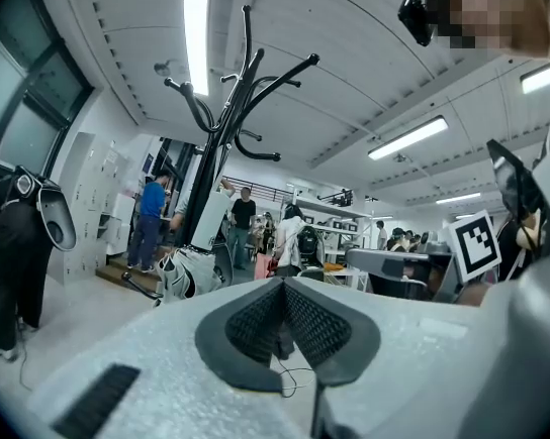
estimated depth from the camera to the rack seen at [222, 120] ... 0.27 m
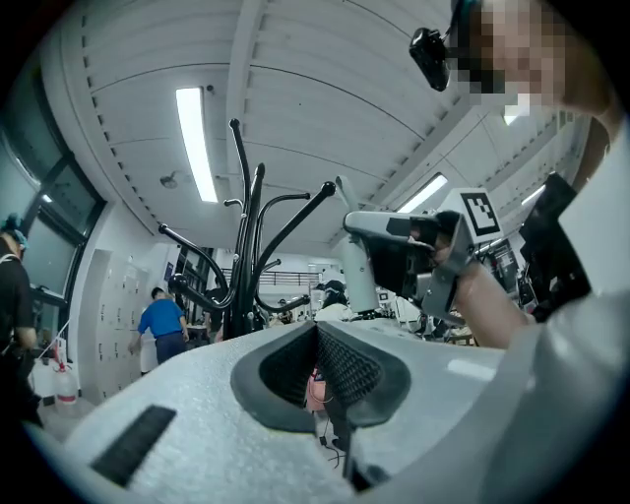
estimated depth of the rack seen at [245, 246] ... 0.27 m
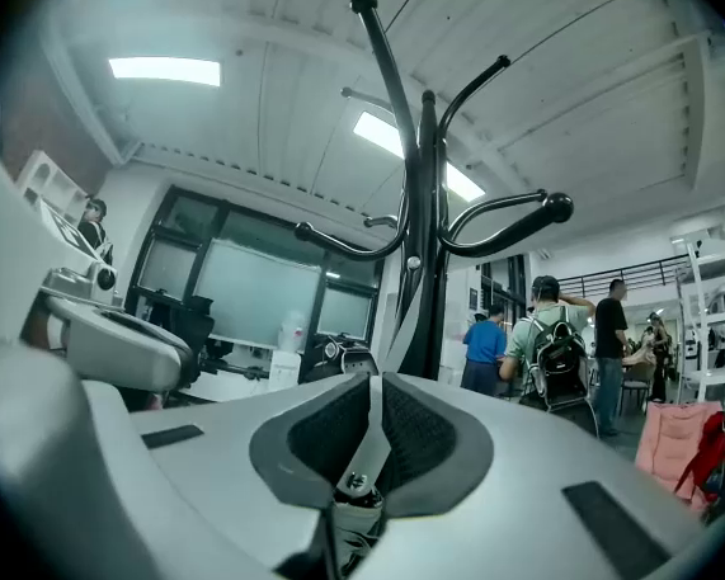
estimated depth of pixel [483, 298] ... 4.26 m
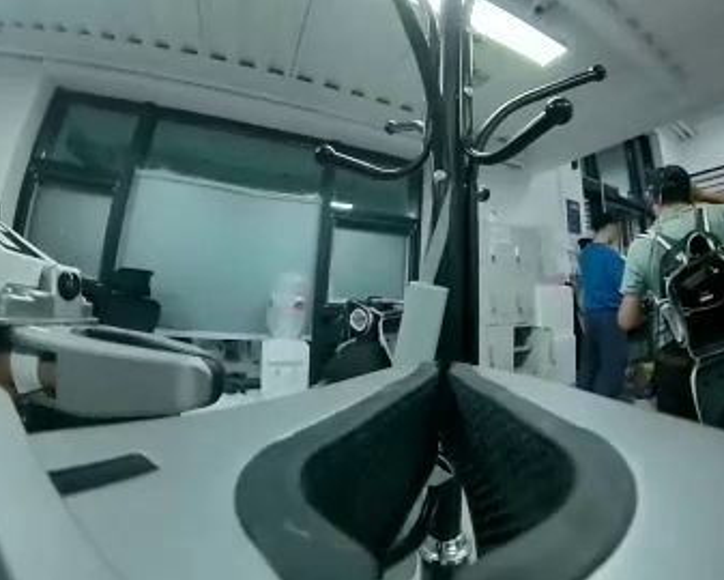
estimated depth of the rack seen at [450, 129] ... 0.28 m
